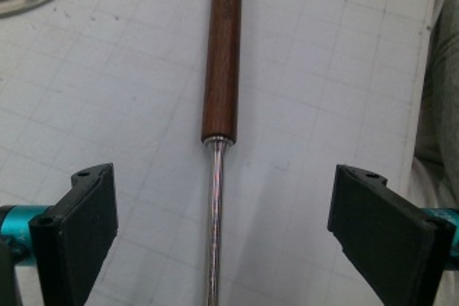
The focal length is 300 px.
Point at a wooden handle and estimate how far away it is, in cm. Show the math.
Position in the image: (219, 116)
Opposite edges: (206, 70), (237, 71)
Apparent size = √((237 - 206)² + (71 - 70)²) = 31 px
Real size ≈ 1.6 cm
Distance = focal length × real size / apparent size = 300 × 1.6 / 31 = 15.5 cm
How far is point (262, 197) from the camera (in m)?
0.146
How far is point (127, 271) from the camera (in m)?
0.135
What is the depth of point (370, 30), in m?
0.178
